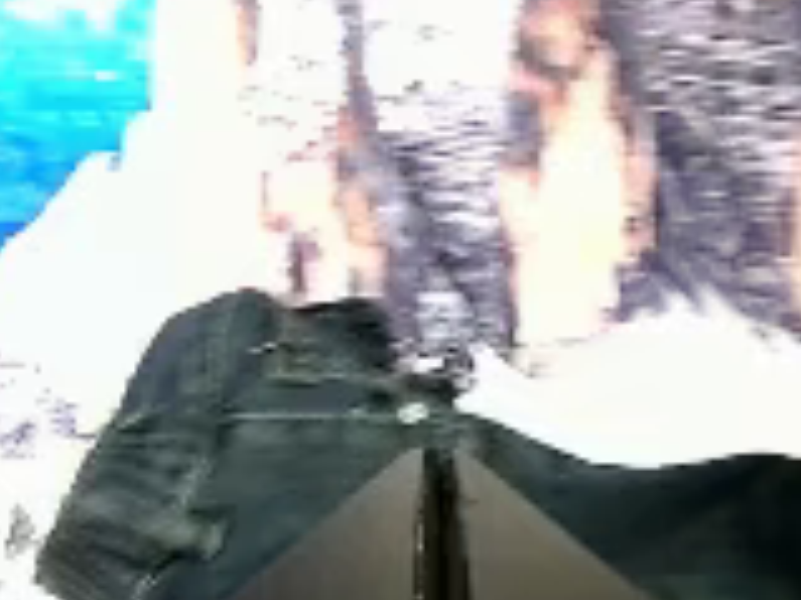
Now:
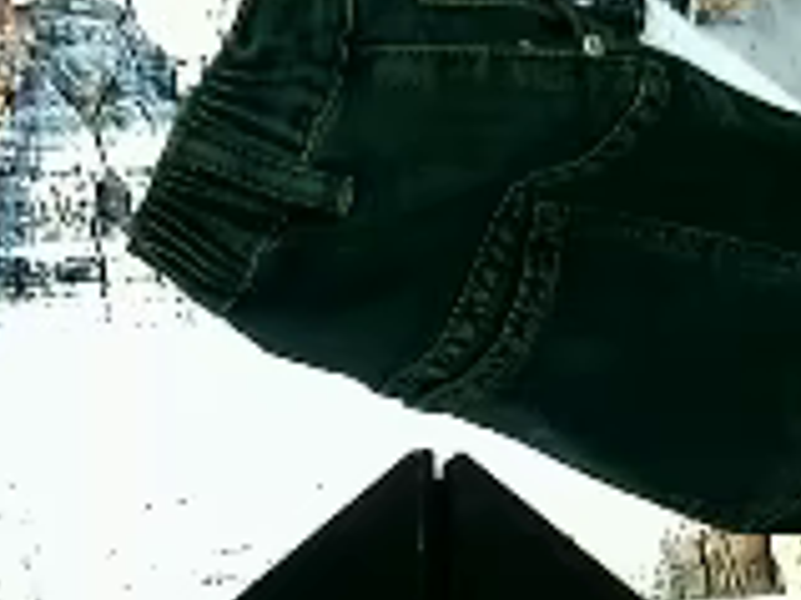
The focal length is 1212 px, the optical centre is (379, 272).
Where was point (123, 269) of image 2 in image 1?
[27, 589]
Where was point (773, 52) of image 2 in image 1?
[590, 393]
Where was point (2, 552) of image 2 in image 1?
out of view
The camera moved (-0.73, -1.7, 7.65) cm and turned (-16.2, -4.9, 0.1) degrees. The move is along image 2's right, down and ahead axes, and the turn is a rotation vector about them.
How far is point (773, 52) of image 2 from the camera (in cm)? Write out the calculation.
Match in image 1: (590, 393)
Lens distortion: small
Without the rotation = (590, 393) rotated by (16.2, 4.9, -0.1) degrees = (703, 46)
Parallax in x = 703 - 773 = -70 px
Pixels from centre = 703 - 379 = 324 px
Depth = (focal length * move right - pixels from centre * move ahead) / parallax = (1212 * (-0.73) - 324 * 7.65) / (-70) = (-884.76 - 2478.6) / (-70) = -3363.36 / (-70) = 48.0 cm
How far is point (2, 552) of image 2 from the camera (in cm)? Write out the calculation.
Match in image 1: out of view, so can't triangulate
Estimated depth ~ 42.4 cm
